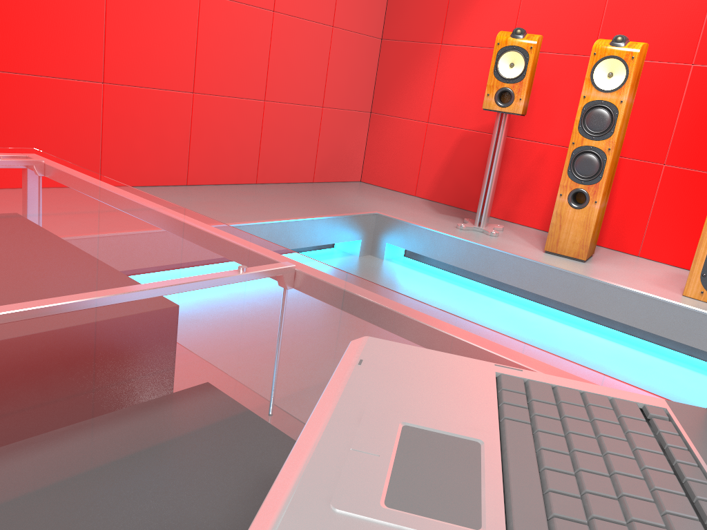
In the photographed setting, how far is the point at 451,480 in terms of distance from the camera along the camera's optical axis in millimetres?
312

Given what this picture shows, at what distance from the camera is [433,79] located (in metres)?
4.01

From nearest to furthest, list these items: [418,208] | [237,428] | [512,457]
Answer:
1. [512,457]
2. [237,428]
3. [418,208]

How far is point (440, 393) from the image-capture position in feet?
1.32

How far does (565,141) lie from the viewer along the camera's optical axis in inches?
138

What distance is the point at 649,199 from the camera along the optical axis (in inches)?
128

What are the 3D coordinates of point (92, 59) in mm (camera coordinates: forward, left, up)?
(2820, 1201, 949)

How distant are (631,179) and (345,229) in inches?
61.4

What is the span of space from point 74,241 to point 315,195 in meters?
3.04

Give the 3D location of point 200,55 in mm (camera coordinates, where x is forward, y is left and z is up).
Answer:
(3232, 807, 1106)

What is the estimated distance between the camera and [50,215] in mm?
756

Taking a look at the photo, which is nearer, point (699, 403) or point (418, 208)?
point (699, 403)

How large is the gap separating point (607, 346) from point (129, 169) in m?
2.43

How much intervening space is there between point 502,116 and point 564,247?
2.60 ft

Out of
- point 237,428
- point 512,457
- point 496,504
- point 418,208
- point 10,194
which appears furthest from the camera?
point 418,208

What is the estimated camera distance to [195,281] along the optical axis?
1.97 feet

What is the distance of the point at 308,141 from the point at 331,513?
12.6 ft

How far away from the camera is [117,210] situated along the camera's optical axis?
83 centimetres

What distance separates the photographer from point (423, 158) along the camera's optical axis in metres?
4.14

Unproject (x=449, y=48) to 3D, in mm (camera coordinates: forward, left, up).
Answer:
(3909, -615, 1382)

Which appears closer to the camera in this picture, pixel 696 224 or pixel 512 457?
pixel 512 457

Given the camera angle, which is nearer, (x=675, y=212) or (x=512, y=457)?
(x=512, y=457)

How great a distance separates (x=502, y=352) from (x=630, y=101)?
107 inches
